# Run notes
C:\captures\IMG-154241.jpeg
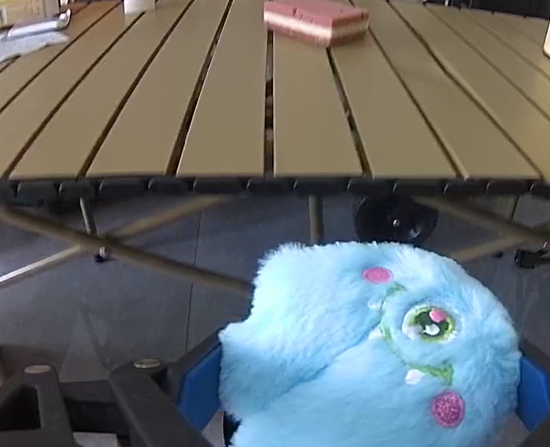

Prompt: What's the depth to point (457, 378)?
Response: 11 cm

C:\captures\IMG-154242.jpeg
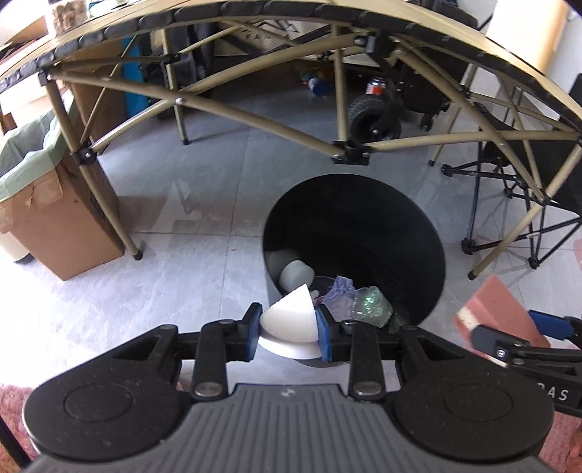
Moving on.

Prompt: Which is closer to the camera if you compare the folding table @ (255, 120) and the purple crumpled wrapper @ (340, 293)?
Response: the folding table

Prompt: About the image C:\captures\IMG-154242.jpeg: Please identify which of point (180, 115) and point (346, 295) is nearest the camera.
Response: point (346, 295)

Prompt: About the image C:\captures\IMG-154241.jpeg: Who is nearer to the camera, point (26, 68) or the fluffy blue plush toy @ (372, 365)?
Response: the fluffy blue plush toy @ (372, 365)

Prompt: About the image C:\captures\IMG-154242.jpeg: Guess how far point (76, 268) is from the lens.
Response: 50 cm

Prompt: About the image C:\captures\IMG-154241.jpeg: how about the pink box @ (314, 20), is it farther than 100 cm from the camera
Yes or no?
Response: no

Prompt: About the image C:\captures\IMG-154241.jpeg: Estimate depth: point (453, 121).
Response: 37 cm

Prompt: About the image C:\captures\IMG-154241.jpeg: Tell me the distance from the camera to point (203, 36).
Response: 54 cm

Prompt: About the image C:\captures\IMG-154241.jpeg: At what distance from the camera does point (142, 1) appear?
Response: 65 cm

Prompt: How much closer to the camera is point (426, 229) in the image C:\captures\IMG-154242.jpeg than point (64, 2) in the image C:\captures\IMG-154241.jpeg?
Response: 36 cm

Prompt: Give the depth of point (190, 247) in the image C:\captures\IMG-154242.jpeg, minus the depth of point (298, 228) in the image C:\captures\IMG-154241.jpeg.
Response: -48 cm

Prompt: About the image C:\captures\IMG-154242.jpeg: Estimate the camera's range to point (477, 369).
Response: 6 cm

